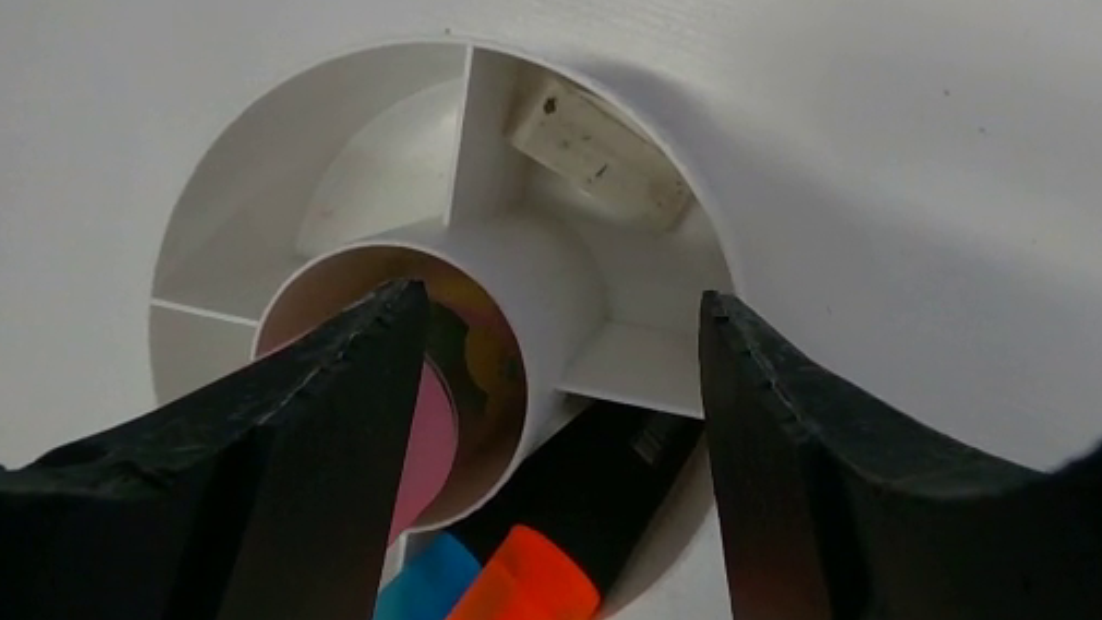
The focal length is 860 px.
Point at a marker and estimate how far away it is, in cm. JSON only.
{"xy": [535, 597], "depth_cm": 19.1}
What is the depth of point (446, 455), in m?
0.159
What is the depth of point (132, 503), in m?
0.059
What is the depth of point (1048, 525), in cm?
4.1
